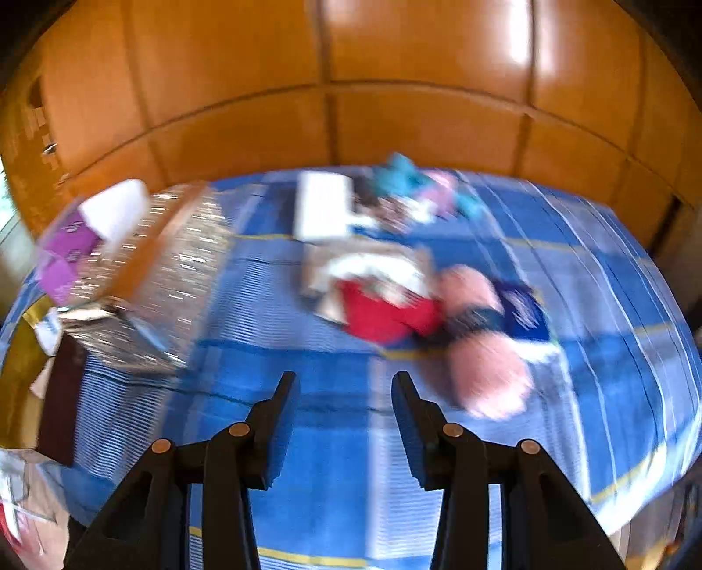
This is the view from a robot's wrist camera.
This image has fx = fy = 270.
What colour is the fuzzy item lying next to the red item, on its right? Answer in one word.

Pink

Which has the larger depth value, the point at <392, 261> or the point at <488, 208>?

the point at <488, 208>

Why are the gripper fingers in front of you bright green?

The gripper fingers aren't green; they are black.

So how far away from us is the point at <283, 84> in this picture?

approximately 34.0 cm

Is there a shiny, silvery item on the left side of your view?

Yes, there is.

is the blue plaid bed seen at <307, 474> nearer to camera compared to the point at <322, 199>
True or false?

true

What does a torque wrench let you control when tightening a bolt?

How much torque is applied

